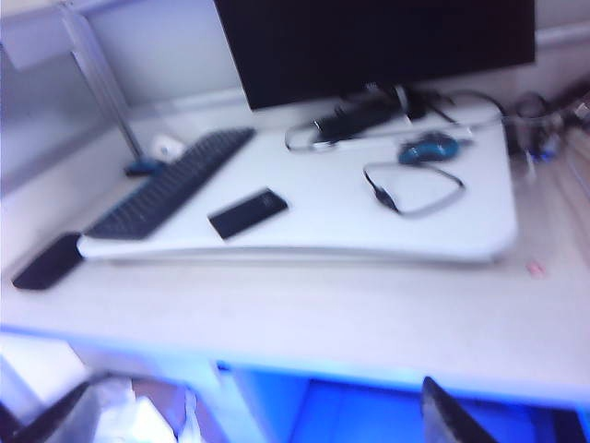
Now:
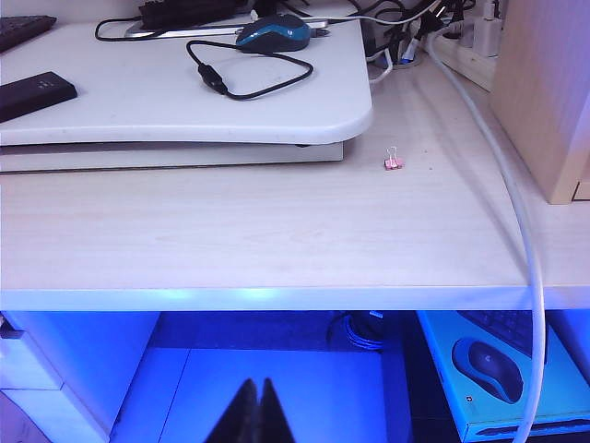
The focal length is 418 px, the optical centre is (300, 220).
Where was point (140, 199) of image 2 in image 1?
[336, 289]
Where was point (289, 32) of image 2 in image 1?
[442, 150]
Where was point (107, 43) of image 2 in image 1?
[296, 154]
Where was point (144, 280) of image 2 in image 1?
[349, 355]
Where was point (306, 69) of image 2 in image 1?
[458, 185]
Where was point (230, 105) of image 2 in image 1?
[400, 221]
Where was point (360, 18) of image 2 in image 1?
[502, 120]
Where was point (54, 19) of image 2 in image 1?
[254, 131]
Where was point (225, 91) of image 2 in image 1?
[394, 208]
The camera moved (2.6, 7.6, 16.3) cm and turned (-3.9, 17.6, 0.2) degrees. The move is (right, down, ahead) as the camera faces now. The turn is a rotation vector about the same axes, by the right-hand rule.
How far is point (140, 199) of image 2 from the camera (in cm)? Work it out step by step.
Same point in image 1: (336, 289)
Lens distortion: small
Corrected for the turn = (336, 289) rotated by (3.9, -17.6, -0.2) degrees = (206, 261)
Shift in x = 206 - 140 = 66 px
Pixels from centre = 206 - 300 = -94 px
Depth = (focal length · move right - pixels from centre · move ahead) / shift = (418 · 2.6 - (-94) · 16.3) / 66 = (1086.8 - (-1532.2)) / 66 = 2619 / 66 = 39.7 cm
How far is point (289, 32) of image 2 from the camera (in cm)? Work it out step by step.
Same point in image 1: (442, 150)
Lens distortion: small
Corrected for the turn = (442, 150) rotated by (3.9, -17.6, -0.2) degrees = (309, 124)
Shift in y = 124 - 32 = 92 px
Pixels from centre = 124 - 220 = -96 px
Depth = (focal length · move down - pixels from centre · move ahead) / shift = (418 · 7.6 - (-96) · 16.3) / 92 = (3176.8 - (-1564.8)) / 92 = 4741.6 / 92 = 51.5 cm
